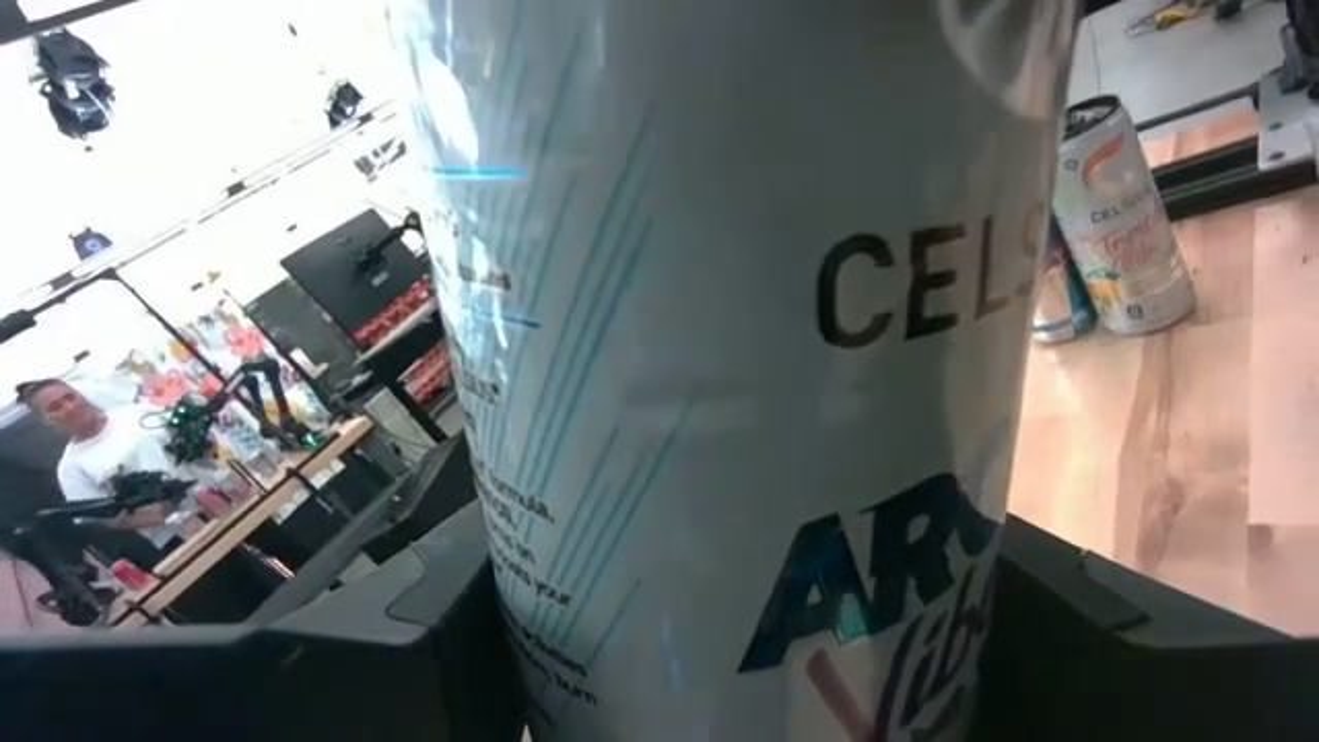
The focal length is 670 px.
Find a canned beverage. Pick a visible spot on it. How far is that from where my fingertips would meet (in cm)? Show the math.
Where the fingertips would meet: pixel (727, 493), depth ≈ 11.0 cm
Canned beverage: pixel (724, 413), depth ≈ 5.1 cm
Ahead = object depth - fingertip depth = 5.1 - 11.0 = -5.9 cm
Right of the fingertips ≈ -0.6 cm
Down from the fingertips ≈ -1.6 cm
Total distance = sqrt(ahead^2 + right^2 + down^2) = sqrt((-5.9)^2 + (-0.6)^2 + (-1.6)^2) = 6.1 cm
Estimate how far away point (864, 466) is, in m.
0.053
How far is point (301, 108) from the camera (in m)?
4.343
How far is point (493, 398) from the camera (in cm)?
5.9
